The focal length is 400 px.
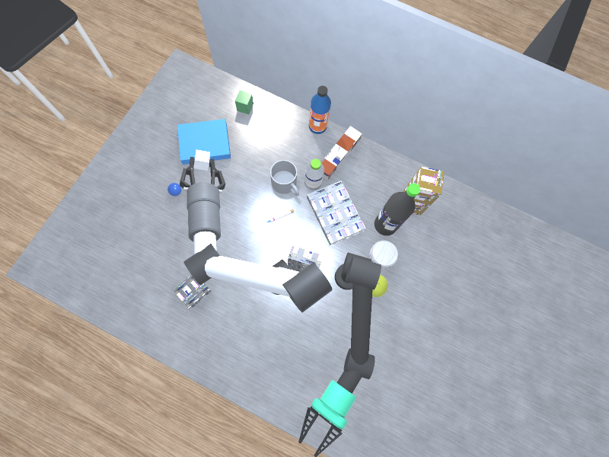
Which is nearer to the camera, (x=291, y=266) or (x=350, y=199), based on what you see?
(x=291, y=266)

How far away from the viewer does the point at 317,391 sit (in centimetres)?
113.0

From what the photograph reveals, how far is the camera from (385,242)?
4.028 ft

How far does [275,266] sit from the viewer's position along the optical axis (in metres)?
1.108

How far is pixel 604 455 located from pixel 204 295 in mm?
1219

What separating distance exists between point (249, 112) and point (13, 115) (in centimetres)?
177.6

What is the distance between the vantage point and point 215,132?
4.318 feet

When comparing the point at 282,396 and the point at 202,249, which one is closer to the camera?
the point at 202,249

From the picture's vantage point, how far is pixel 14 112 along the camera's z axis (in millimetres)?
2304

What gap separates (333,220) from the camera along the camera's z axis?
1.247 metres

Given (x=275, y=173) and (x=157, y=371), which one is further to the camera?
(x=157, y=371)

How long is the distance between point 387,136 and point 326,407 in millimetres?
1094

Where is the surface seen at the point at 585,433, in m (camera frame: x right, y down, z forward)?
(0.797, 0.579, 1.127)

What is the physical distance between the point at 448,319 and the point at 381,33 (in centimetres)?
88.1

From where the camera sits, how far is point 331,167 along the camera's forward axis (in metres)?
1.289

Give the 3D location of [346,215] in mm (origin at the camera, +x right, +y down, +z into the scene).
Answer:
(133, -42, 1254)

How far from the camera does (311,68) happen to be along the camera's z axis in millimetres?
1480

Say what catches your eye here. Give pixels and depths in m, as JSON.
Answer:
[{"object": "box", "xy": [428, 187], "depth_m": 1.118}, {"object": "book", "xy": [336, 212], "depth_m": 1.255}, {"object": "block", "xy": [202, 160], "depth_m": 1.005}]
